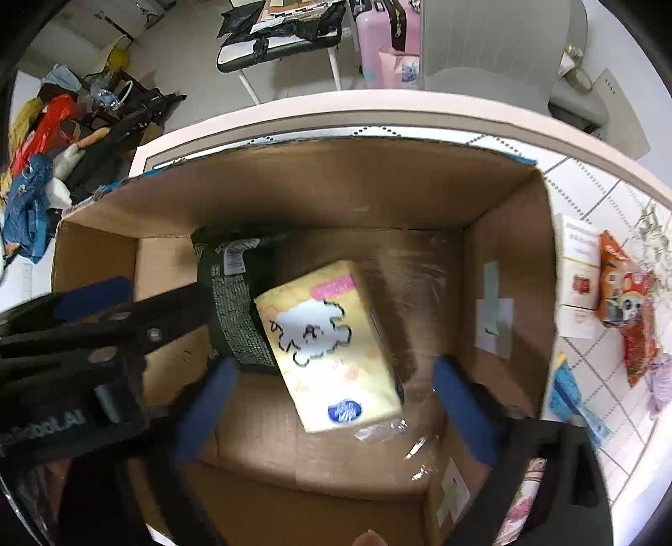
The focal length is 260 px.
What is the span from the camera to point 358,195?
4.97 inches

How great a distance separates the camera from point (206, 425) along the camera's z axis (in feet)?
0.245

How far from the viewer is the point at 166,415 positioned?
0.063 metres

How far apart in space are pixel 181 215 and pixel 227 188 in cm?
6.5

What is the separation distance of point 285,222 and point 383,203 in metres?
0.074

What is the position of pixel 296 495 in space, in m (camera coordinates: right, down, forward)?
(-0.036, 0.195, 0.178)

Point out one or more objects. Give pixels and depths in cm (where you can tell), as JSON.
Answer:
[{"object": "green pack", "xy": [235, 303], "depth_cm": 15.1}, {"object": "yellow pack", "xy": [328, 344], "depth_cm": 13.7}, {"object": "cluttered bench", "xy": [276, 38]}, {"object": "orange snack bag", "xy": [626, 303]}]

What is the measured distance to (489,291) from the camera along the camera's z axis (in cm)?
12.5

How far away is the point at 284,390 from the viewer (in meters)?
0.191

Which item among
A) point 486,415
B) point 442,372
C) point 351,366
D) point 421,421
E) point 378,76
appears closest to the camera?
point 486,415

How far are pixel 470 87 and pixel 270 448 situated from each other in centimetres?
78.8

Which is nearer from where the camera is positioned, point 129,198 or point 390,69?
point 129,198

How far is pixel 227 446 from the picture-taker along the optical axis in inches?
7.78

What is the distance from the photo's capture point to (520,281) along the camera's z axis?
0.306ft

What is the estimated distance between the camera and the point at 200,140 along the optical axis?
22.3 cm

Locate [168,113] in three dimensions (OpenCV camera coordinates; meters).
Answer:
(-1.059, -1.081, 1.114)

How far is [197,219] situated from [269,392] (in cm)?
14.6

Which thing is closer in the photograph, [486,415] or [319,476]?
[486,415]
